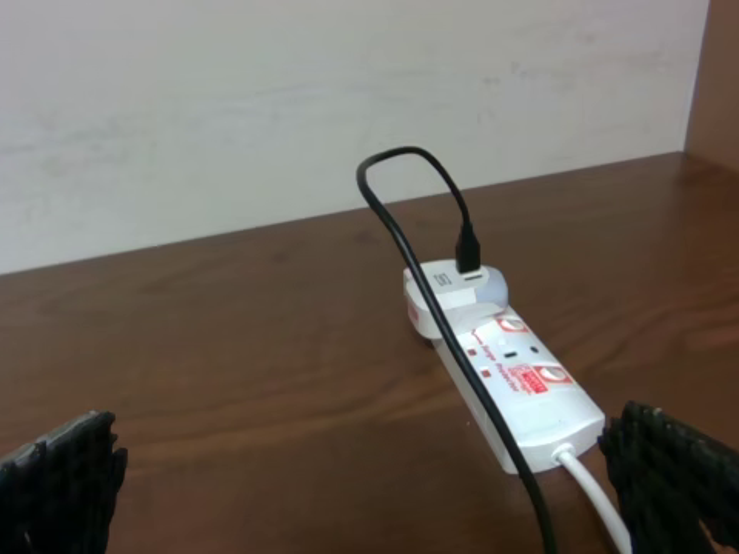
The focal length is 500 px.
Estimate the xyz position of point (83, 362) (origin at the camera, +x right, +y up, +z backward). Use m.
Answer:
(-0.240, -0.072, -0.409)

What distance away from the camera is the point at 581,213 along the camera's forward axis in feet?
1.848

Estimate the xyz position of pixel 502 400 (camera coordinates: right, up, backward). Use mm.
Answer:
(78, -73, -298)

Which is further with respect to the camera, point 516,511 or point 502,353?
point 502,353

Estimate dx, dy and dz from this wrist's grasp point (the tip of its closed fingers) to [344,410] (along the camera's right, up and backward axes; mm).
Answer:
(-13, -55, -241)

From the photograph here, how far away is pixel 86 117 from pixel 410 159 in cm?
36.5

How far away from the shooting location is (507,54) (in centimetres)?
58.1

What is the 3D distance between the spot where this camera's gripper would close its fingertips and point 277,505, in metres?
0.210

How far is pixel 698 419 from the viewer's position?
0.305 meters

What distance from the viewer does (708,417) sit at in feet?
1.003

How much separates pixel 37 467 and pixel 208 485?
242 millimetres

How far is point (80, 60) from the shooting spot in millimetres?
490

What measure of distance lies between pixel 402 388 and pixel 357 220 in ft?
0.963

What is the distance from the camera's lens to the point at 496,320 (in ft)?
1.192

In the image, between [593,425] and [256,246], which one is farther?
[256,246]

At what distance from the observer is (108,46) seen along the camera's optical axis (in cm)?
49.0

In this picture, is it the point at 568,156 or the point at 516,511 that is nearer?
the point at 516,511

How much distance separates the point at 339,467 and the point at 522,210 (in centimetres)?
39.7

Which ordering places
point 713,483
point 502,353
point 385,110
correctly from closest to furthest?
point 713,483, point 502,353, point 385,110

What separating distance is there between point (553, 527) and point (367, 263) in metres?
0.303

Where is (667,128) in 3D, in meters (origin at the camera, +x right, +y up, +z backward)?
(0.395, 0.197, -0.673)

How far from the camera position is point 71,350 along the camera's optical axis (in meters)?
0.426

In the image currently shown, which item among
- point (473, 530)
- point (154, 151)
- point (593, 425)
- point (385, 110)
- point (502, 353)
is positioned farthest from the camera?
point (385, 110)

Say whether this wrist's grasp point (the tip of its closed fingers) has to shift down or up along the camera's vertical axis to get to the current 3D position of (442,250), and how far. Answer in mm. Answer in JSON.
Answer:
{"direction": "up", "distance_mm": 62}

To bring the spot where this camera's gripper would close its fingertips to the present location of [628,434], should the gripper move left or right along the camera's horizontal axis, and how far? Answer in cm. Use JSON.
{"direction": "right", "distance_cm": 4.9}

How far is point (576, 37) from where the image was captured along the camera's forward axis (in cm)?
58.9

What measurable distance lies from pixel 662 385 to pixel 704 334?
0.238 feet
